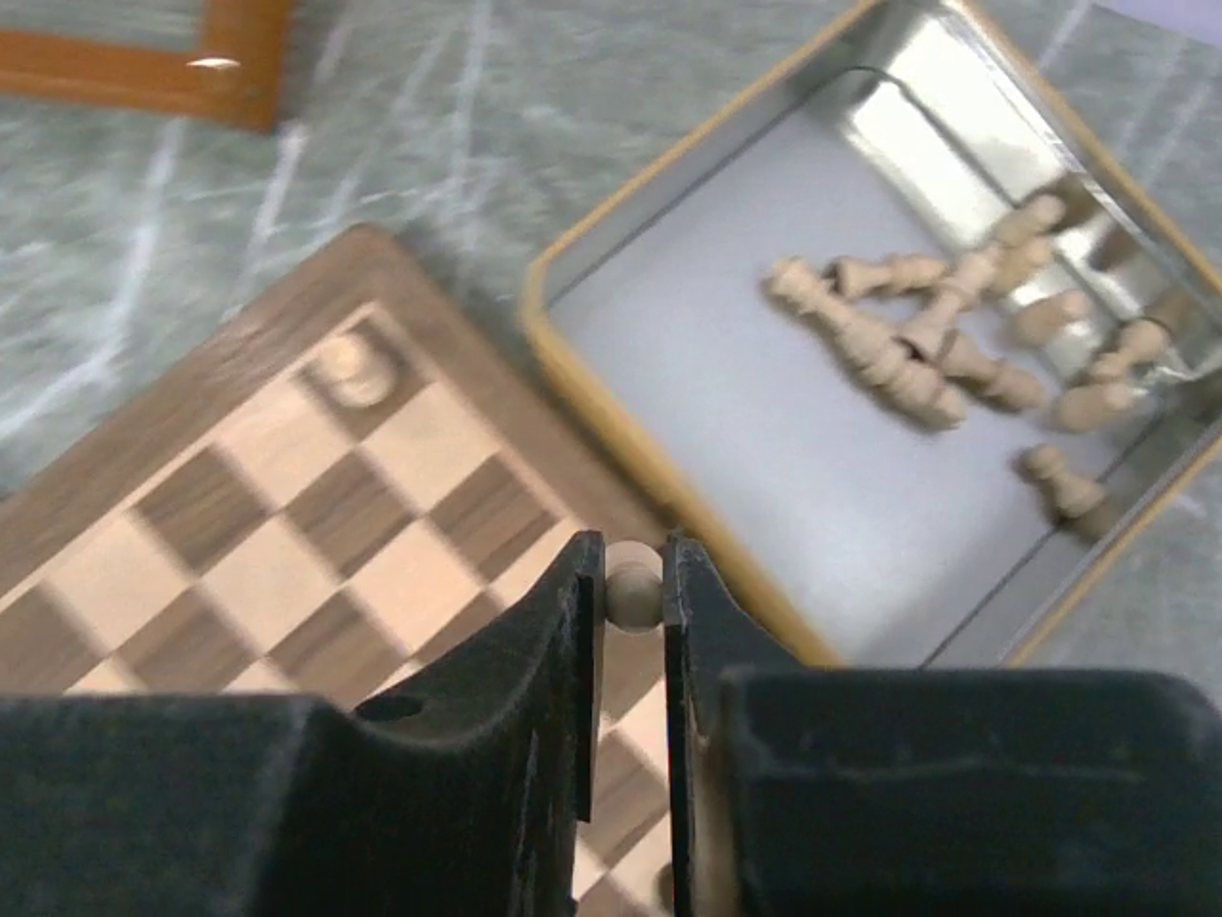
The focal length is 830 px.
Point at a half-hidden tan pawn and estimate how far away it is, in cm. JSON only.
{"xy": [356, 373], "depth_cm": 25.0}
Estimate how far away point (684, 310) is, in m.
0.299
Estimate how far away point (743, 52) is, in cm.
32.0
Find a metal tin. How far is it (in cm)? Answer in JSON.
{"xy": [896, 554], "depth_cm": 29.7}
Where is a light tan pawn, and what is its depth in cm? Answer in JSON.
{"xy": [1058, 310], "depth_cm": 29.7}
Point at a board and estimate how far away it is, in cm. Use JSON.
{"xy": [272, 539], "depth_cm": 24.9}
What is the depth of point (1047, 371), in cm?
30.9
